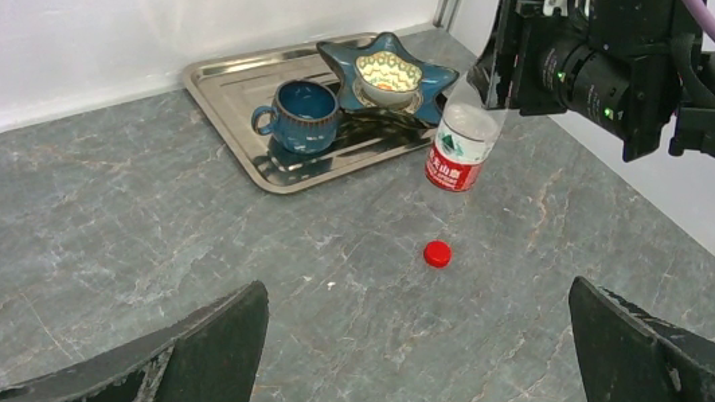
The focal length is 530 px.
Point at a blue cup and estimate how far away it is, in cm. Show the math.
Position in the image: (304, 112)
Opposite edges: (272, 101), (335, 132)
Span in the image = sqrt((335 - 272)^2 + (132 - 101)^2) = 70 px
True span: about 8.1 cm
Distance from the camera = focal length * true span / span in the image = 530 * 8.1 / 70 = 61.3 cm
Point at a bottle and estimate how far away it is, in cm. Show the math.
Position in the image: (468, 131)
Opposite edges: (439, 125), (489, 150)
Span in the image = sqrt((489 - 439)^2 + (150 - 125)^2) = 56 px
True span: about 6.3 cm
Distance from the camera = focal length * true span / span in the image = 530 * 6.3 / 56 = 59.6 cm
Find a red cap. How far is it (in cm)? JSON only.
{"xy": [438, 253], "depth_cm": 61.5}
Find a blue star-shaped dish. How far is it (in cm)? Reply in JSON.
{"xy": [340, 57], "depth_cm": 75.3}
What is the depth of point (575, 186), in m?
0.779
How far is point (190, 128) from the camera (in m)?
0.647
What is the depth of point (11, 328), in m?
0.447
